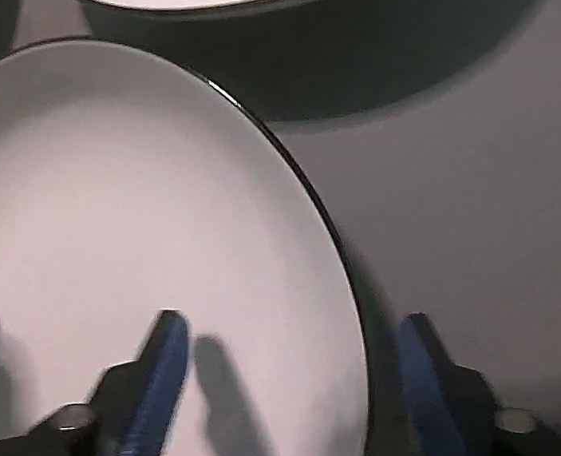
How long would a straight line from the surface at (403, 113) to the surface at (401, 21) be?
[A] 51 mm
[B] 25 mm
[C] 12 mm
B
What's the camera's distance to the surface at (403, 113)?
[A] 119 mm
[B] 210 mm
A
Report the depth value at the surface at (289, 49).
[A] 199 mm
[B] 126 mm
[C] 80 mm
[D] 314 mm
B
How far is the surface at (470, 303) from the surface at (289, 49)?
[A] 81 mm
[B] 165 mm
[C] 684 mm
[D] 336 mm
A
